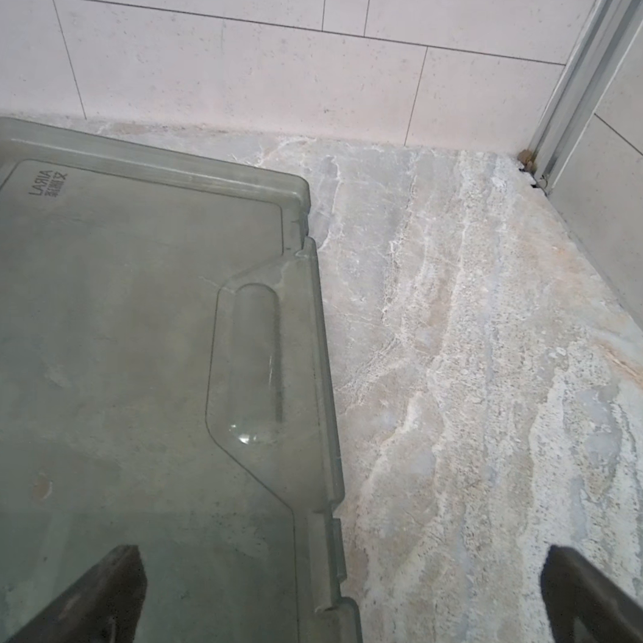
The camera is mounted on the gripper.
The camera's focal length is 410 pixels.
How far away along the pointing direction is the grey organizer box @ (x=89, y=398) from the gripper fingertips (mm)?
97
Relative to my fingertips, how far to the side is the grey organizer box (mm)?
left by 114
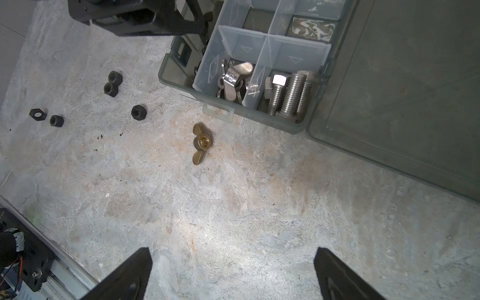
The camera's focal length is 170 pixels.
How far away along the pointing direction is the brass wing nut from the gripper fingertips (mm)?
171
Relative to my fingertips, how far to the side is the lid (mm)?
right by 189
